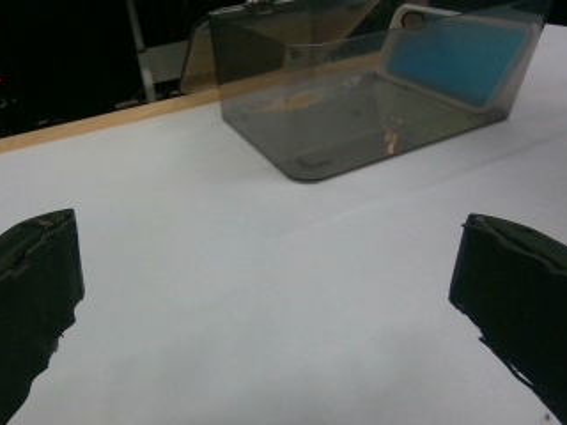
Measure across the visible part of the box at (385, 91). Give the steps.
True span ~ 25.2 cm
Endpoints: (220, 91), (516, 91)
Apparent span = 516 - 220 = 296 px
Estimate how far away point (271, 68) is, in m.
0.263
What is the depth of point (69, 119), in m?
1.665
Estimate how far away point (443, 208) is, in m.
0.250
